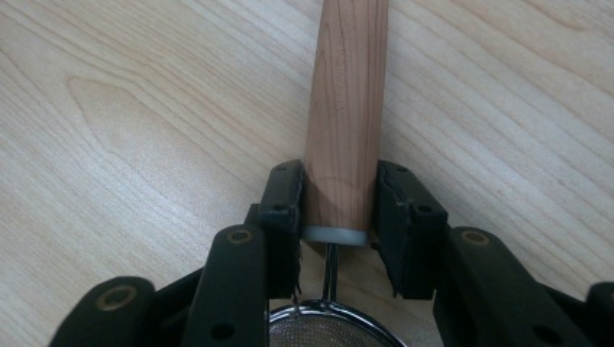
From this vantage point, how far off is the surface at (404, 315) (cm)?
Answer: Around 11.0 centimeters.
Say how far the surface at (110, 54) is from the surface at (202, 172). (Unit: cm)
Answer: It's about 6.1 centimeters.
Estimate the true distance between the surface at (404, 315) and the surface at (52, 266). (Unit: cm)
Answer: Looks like 13.0 centimeters.
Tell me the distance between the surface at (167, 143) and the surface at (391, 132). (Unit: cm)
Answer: That's roughly 8.4 centimeters.
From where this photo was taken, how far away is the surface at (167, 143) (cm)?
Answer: Approximately 11.9 centimeters.
